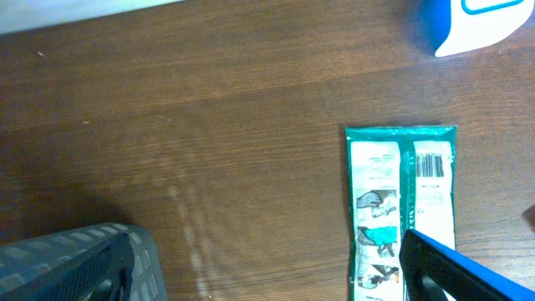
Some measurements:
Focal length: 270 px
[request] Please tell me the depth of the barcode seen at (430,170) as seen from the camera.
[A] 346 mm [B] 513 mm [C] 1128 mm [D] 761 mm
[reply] [A]
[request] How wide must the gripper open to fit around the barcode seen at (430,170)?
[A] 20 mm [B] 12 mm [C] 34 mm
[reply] [C]
